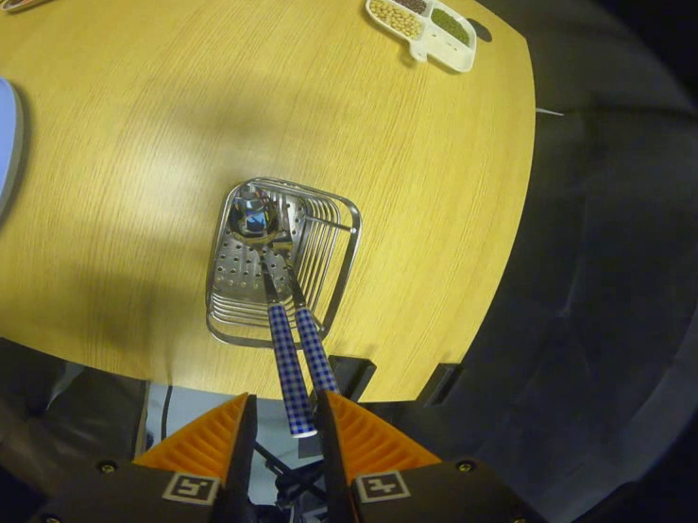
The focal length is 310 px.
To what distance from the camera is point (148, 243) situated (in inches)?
8.62

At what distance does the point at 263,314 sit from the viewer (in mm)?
274

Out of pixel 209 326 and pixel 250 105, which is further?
pixel 209 326

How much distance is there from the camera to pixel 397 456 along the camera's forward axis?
0.084 meters

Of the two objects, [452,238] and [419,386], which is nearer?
[452,238]

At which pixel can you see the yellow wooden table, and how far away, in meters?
(208, 94), 0.208 meters

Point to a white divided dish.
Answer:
[425, 24]

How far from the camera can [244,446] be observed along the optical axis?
8.8 centimetres

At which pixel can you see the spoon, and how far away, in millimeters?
[257, 217], 246 millimeters

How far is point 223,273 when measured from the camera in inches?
9.77

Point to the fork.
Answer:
(314, 349)

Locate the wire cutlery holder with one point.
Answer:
[238,270]

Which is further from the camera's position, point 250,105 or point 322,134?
point 322,134

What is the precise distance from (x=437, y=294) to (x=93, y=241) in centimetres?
37.0

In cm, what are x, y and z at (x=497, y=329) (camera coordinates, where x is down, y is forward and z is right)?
(11.8, 44.4, 24.1)

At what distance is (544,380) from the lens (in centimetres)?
51.2

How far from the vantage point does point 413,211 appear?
12.67 inches

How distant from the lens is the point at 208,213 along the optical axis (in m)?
0.236

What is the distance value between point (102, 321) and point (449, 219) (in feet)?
1.260

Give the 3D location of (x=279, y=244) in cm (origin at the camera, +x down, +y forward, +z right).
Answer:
(-1.7, 26.1, -5.9)

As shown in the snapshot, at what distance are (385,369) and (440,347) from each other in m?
0.089

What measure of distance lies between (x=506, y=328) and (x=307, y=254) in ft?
1.216
